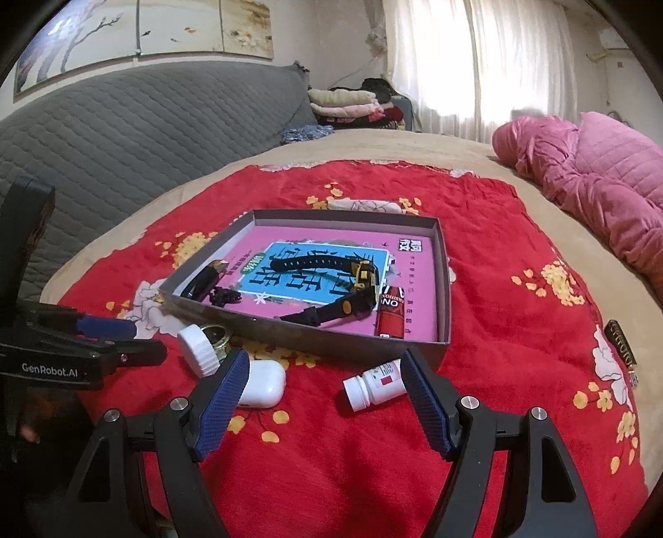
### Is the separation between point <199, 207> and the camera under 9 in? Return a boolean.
false

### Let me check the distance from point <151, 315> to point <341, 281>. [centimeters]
23.0 cm or so.

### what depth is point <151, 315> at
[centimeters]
25.0 cm from the camera.

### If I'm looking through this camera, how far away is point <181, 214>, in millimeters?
504 mm.

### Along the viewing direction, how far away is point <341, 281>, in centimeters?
Close to 28.2 cm.

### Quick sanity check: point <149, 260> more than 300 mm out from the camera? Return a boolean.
true

